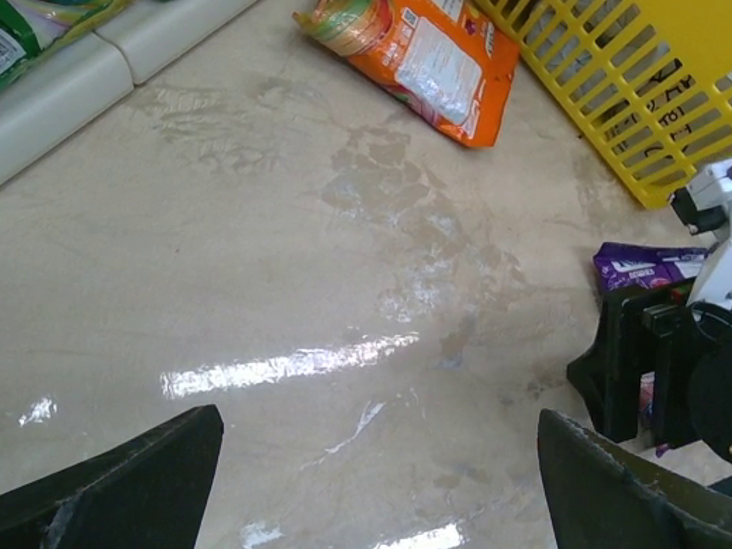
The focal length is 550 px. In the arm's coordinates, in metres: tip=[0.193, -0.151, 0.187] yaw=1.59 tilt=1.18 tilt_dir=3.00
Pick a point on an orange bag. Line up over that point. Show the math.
Orange bag: at (421, 41)
Where the gripper would land: (267, 465)
Error right in the image ≈ 0.078 m
Error up in the image ≈ 0.292 m
Image right, in the arm's axes = (cos(yaw), sin(yaw)) = (cos(1.59), sin(1.59)) = (-0.019, 1.000)
Image up, in the arm's axes = (-sin(yaw), cos(yaw)) = (-1.000, -0.019)
Move = error right × image right + error up × image up = 0.078 × (-0.019, 1.000) + 0.292 × (-1.000, -0.019) = (-0.293, 0.072) m
New position = tip + move = (0.193, -0.151) + (-0.293, 0.072) = (-0.100, -0.079) m
Distance to move = √((-0.293)² + 0.072²) = 0.302 m
Already lined up (within 0.02 m)? 0.302 ≥ 0.02, so no
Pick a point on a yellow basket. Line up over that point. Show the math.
Yellow basket: at (674, 79)
Where the gripper would land: (267, 465)
Error right in the image ≈ 0.247 m
Error up in the image ≈ 0.267 m
Image right, in the arm's axes = (cos(yaw), sin(yaw)) = (cos(1.59), sin(1.59)) = (-0.019, 1.000)
Image up, in the arm's axes = (-sin(yaw), cos(yaw)) = (-1.000, -0.019)
Move = error right × image right + error up × image up = 0.247 × (-0.019, 1.000) + 0.267 × (-1.000, -0.019) = (-0.272, 0.242) m
New position = tip + move = (0.193, -0.151) + (-0.272, 0.242) = (-0.079, 0.091) m
Distance to move = √((-0.272)² + 0.242²) = 0.364 m
Already lined up (within 0.02 m)? 0.364 ≥ 0.02, so no
